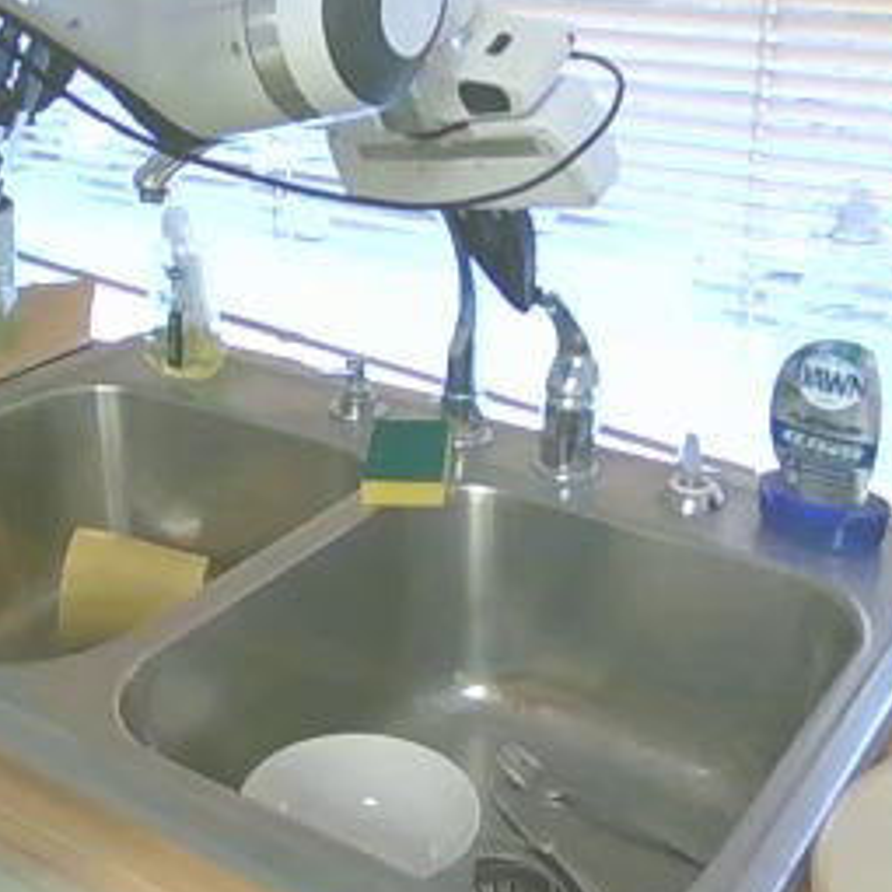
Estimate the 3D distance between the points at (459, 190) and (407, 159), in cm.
4.0
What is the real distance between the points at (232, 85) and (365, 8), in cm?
8.5
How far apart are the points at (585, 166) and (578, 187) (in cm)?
1.6
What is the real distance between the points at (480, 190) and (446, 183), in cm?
2.6
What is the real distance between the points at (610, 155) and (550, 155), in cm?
3.9
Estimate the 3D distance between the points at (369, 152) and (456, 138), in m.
0.08
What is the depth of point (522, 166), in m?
0.83
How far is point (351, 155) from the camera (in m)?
0.91
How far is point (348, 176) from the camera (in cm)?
92.6
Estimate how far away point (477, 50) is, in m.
0.80
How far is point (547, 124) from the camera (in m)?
0.79
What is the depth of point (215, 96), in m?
0.73
